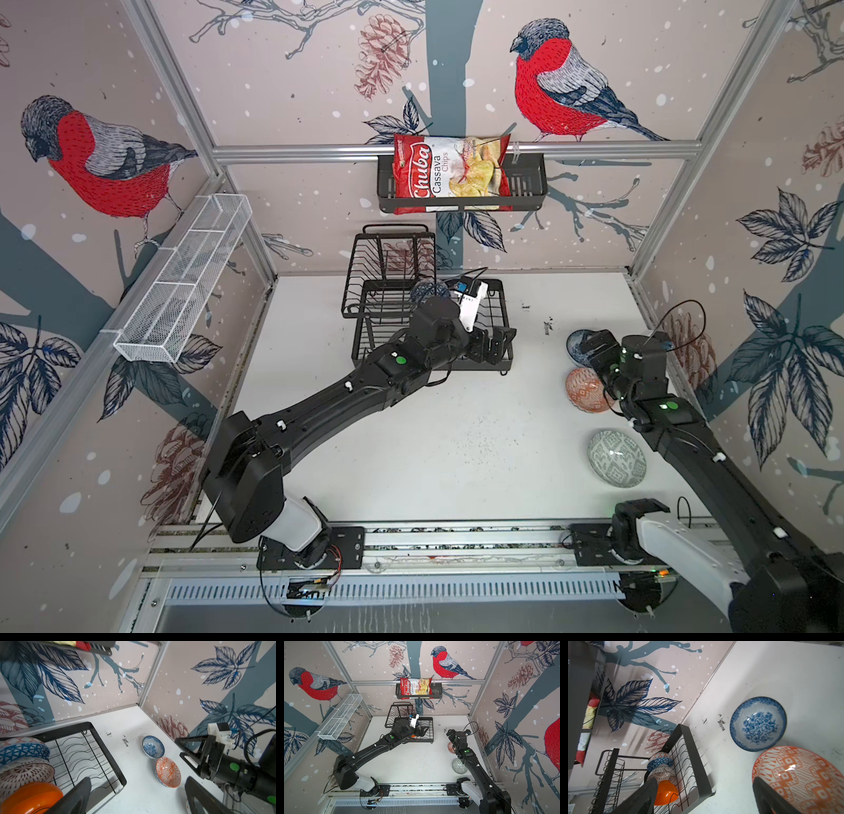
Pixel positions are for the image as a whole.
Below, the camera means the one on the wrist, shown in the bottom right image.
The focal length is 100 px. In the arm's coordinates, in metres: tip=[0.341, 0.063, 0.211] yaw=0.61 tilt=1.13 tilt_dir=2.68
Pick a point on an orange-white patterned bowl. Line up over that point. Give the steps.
Orange-white patterned bowl: pixel (798, 778)
Spot straight below the gripper: (765, 778)
Error right in the image ≈ 0.058 m
Error up in the image ≈ 0.000 m
Image right, in the arm's axes = (cos(yaw), sin(yaw)) = (cos(0.61), sin(0.61)) = (0.820, 0.573)
Image up, in the arm's axes = (-sin(yaw), cos(yaw)) = (-0.573, 0.820)
Move = error right × image right + error up × image up = 0.058 × (0.820, 0.573) + 0.000 × (-0.573, 0.820) = (0.048, 0.033) m
New position = tip + move = (0.341, 0.063) + (0.048, 0.033) = (0.389, 0.096) m
Distance to move = √(0.048² + 0.033²) = 0.058 m
Already lined up (within 0.02 m)? 0.058 ≥ 0.02, so no
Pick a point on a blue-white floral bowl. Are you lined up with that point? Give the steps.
Blue-white floral bowl: pixel (758, 724)
Spot straight below the gripper: (765, 778)
Error right in the image ≈ 0.018 m (measured parallel to the ground, though from here the point appears left of the landing spot)
Error up in the image ≈ 0.119 m
Image right, in the arm's axes = (cos(yaw), sin(yaw)) = (cos(0.61), sin(0.61)) = (0.820, 0.573)
Image up, in the arm's axes = (-sin(yaw), cos(yaw)) = (-0.573, 0.820)
Move = error right × image right + error up × image up = 0.018 × (0.820, 0.573) + 0.119 × (-0.573, 0.820) = (-0.053, 0.108) m
New position = tip + move = (0.341, 0.063) + (-0.053, 0.108) = (0.288, 0.171) m
Distance to move = √((-0.053)² + 0.108²) = 0.120 m
Lined up (within 0.02 m)? 0.120 ≥ 0.02, so no
